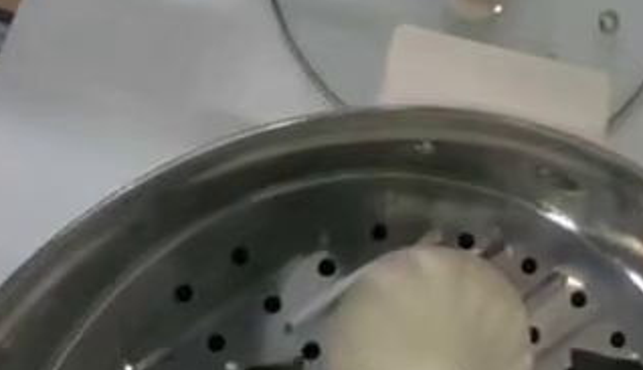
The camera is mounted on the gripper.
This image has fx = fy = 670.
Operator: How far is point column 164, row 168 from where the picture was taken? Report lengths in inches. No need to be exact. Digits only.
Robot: 9
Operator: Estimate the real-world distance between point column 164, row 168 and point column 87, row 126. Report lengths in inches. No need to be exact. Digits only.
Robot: 9
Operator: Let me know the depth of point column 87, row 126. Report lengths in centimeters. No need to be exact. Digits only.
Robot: 43
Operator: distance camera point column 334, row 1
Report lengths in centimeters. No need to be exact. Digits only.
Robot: 44
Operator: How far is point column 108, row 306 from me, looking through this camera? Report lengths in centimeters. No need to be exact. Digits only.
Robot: 24
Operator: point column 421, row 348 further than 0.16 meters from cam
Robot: Yes.
